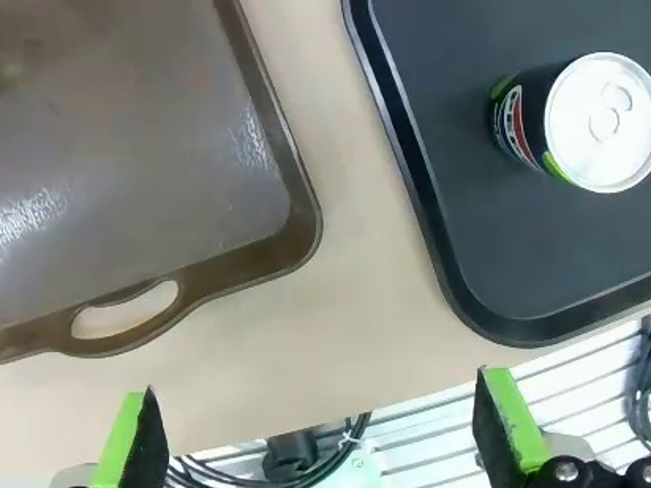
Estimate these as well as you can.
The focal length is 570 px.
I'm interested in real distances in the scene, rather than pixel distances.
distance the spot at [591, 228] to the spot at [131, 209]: 11.0 inches
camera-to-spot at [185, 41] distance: 12.2 inches
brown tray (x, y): [101, 231]
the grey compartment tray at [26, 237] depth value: not in the image
